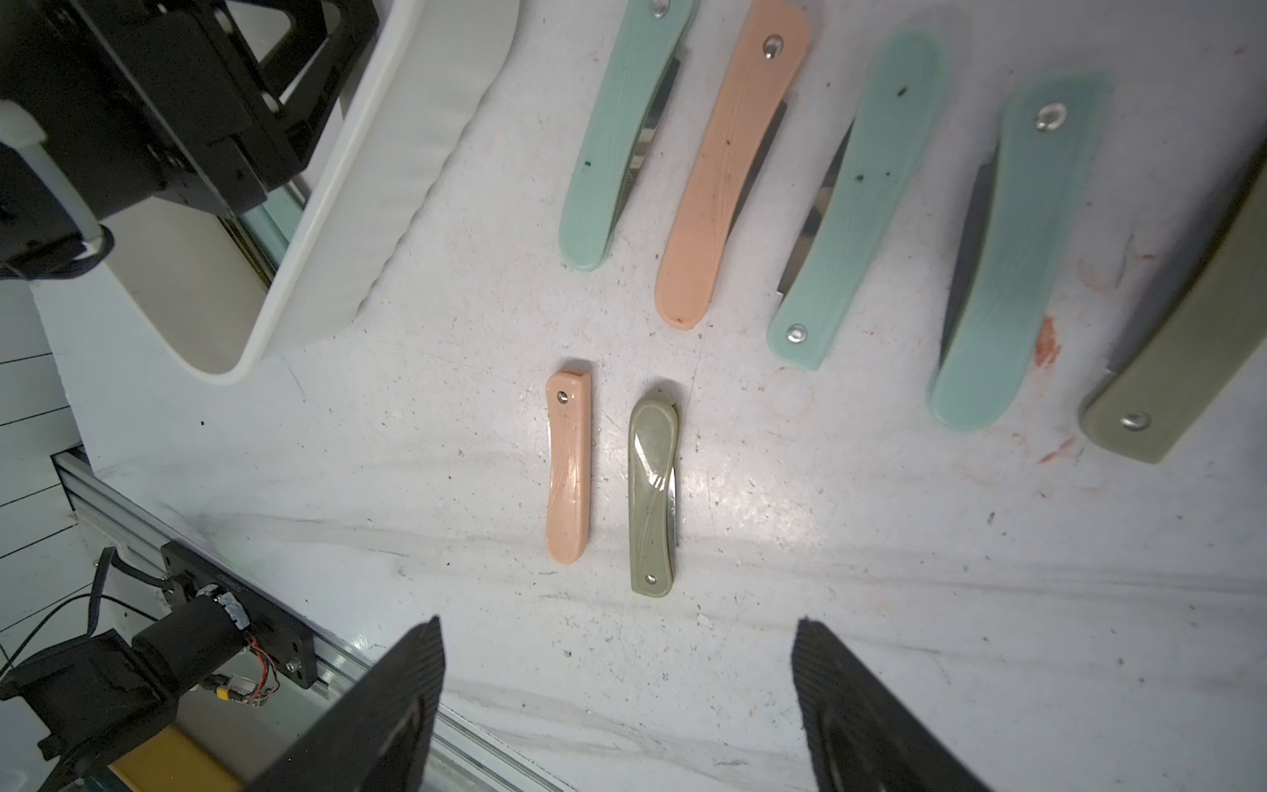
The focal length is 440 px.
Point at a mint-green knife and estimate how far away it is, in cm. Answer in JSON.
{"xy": [640, 75], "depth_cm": 15.4}
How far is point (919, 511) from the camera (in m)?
0.169
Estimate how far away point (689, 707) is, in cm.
24.6
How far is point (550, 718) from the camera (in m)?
0.298
